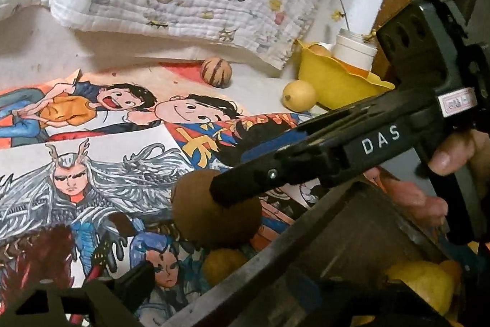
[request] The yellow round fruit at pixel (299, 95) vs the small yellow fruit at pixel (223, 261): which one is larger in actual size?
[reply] yellow round fruit
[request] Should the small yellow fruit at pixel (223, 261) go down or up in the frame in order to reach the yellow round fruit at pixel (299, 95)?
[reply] up
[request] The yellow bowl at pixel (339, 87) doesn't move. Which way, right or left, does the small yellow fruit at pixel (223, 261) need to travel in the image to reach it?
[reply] right
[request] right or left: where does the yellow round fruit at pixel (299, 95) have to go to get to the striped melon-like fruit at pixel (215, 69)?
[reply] left
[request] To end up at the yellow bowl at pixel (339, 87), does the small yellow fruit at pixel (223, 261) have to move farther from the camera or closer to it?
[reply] farther
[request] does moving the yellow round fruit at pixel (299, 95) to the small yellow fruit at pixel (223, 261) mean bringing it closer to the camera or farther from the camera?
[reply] closer
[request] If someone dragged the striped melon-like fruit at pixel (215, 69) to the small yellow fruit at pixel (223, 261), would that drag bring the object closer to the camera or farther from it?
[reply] closer
